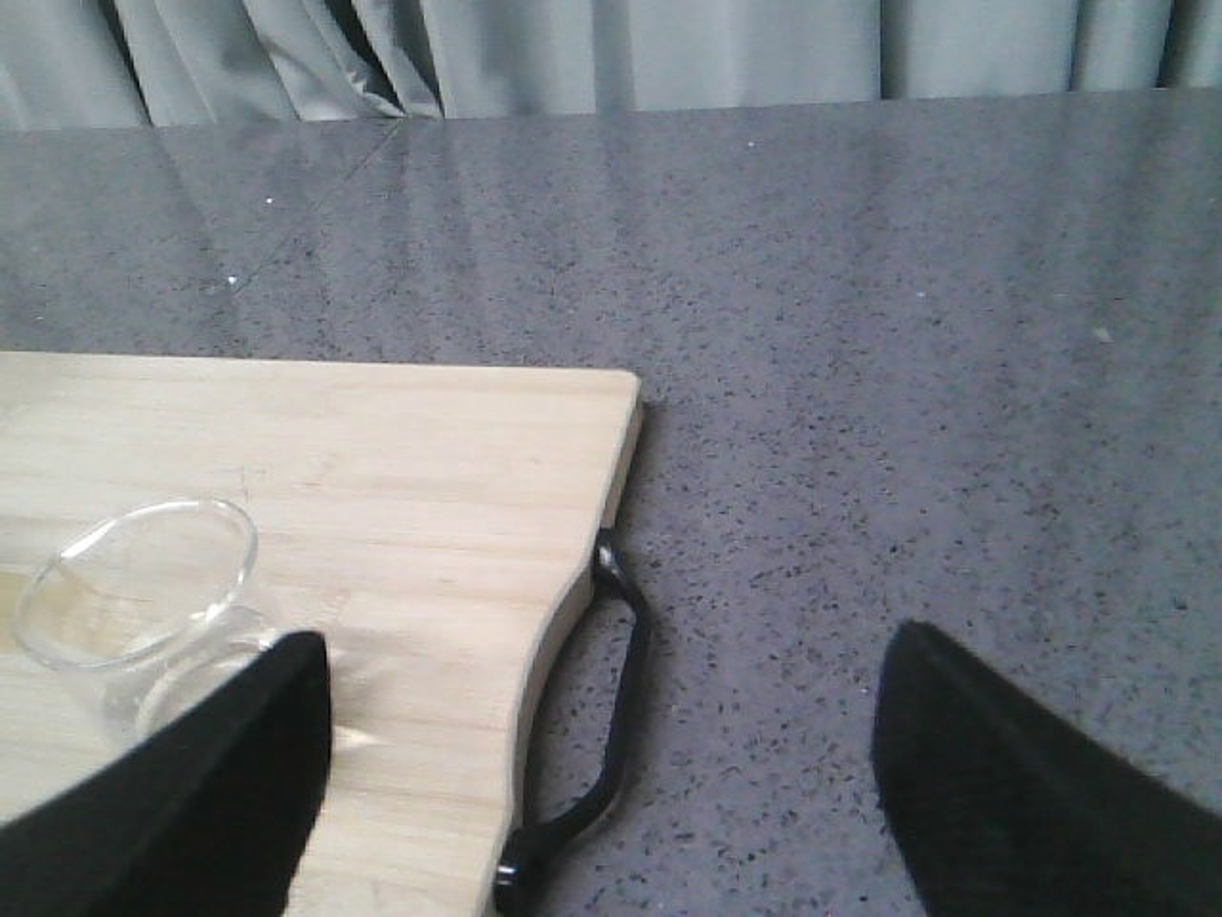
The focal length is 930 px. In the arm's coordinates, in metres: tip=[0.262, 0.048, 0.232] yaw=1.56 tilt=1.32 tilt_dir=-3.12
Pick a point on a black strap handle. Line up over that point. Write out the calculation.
Black strap handle: pixel (531, 845)
Spot straight below the gripper: below the image
Offset right in the image ≈ -0.032 m
Offset up in the image ≈ 0.042 m
Image right, in the arm's axes = (cos(yaw), sin(yaw)) = (cos(1.56), sin(1.56)) = (0.011, 1.000)
Image up, in the arm's axes = (-sin(yaw), cos(yaw)) = (-1.000, 0.011)
Move = offset right × image right + offset up × image up = -0.032 × (0.011, 1.000) + 0.042 × (-1.000, 0.011) = (-0.042, -0.032) m
Goal = tip + move = (0.262, 0.048) + (-0.042, -0.032) = (0.220, 0.016) m
Distance to move = √((-0.042)² + (-0.032)²) = 0.053 m
Lined up before the move (within 0.02 m)? 0.053 ≥ 0.02, so no
